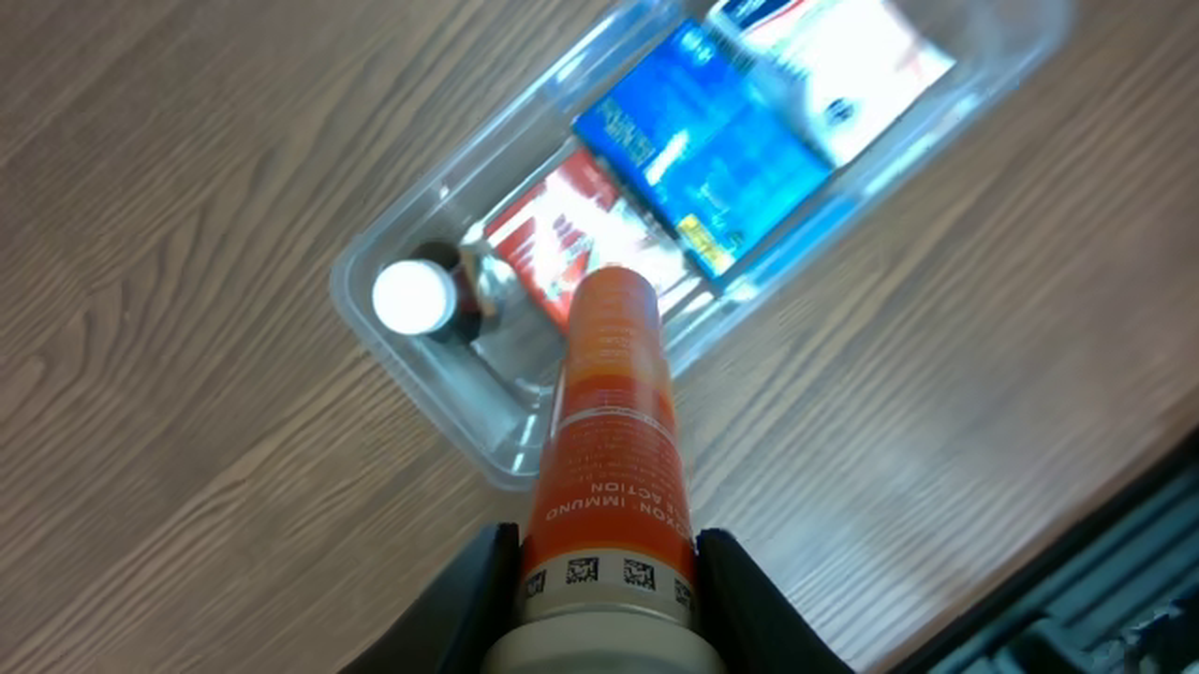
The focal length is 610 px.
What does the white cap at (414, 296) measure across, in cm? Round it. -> That'd be about 3 cm.
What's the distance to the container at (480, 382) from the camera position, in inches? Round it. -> Its depth is about 14 in.
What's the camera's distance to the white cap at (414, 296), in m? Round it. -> It's 0.24 m away.
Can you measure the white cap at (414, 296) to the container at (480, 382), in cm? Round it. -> It's about 12 cm.
